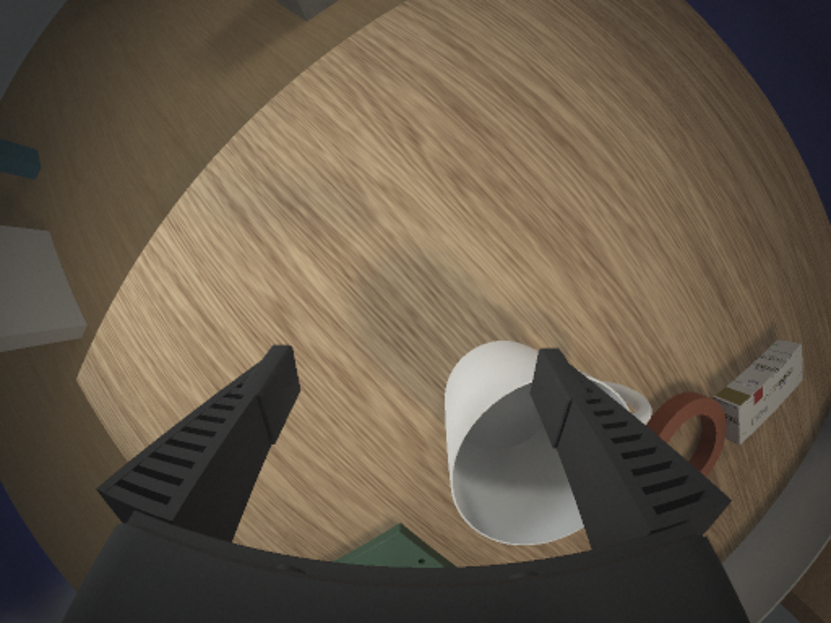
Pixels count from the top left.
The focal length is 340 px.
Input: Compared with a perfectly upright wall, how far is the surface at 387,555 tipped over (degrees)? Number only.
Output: 90
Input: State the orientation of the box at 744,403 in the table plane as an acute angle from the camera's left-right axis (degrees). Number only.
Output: 24
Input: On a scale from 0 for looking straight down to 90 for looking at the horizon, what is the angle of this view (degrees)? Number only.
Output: 4
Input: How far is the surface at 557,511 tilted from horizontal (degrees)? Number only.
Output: 89
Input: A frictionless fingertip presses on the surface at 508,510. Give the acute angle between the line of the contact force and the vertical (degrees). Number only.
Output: 89
